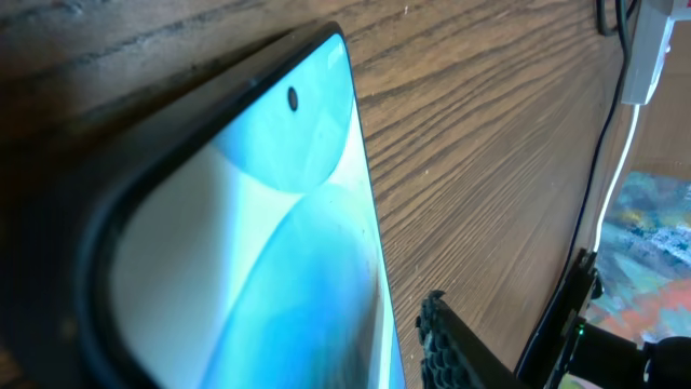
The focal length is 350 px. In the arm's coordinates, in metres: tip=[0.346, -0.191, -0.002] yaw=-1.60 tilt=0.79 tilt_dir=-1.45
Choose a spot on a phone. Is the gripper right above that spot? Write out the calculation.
Phone: at (233, 286)
Spot straight below the gripper: (311, 297)
Error right in the image: about -0.030 m
Error up in the image: about 0.024 m
Image right, in the arm's axes = (cos(yaw), sin(yaw)) = (cos(-1.60), sin(-1.60)) = (-0.029, -1.000)
Image up, in the arm's axes = (-sin(yaw), cos(yaw)) = (1.000, -0.029)
Move = error right * image right + error up * image up = -0.030 * (-0.029, -1.000) + 0.024 * (1.000, -0.029) = (0.025, 0.029) m
Goal = tip + move = (0.346, -0.191) + (0.025, 0.029) = (0.371, -0.162) m
Length of the move = sqrt(0.025^2 + 0.029^2) = 0.038 m
Lined up (within 0.02 m)? 0.038 >= 0.02, so no
